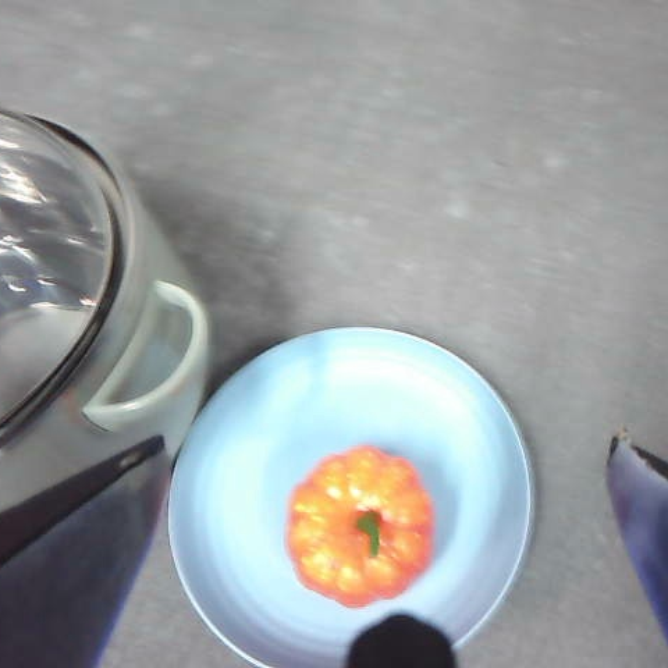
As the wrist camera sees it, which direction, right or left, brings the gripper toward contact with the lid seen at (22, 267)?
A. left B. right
A
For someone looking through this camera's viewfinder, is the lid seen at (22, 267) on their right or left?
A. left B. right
A
